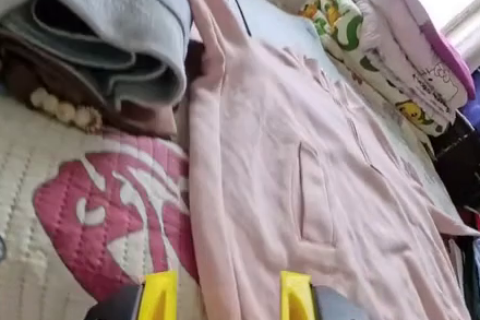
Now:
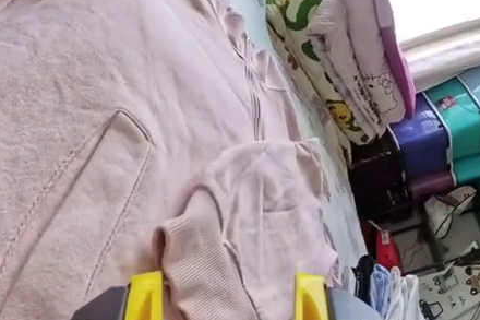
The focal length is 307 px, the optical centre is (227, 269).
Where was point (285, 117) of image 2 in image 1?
[371, 128]
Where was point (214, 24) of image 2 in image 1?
[303, 73]
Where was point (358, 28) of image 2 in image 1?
[401, 32]
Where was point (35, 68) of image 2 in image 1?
[254, 125]
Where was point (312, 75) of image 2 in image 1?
[377, 85]
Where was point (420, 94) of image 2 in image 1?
[476, 72]
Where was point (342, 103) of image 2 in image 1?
[409, 102]
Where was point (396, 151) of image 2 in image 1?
[472, 132]
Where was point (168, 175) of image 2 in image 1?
[328, 175]
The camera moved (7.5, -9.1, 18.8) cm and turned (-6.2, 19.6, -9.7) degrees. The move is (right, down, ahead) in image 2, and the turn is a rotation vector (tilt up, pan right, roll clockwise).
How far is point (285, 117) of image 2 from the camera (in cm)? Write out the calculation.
Match in image 1: (371, 128)
Lens distortion: too large to triangulate
Estimated depth ≈ 64.8 cm
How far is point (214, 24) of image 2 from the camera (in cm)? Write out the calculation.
Match in image 1: (303, 73)
Lens distortion: too large to triangulate
Estimated depth ≈ 45.5 cm
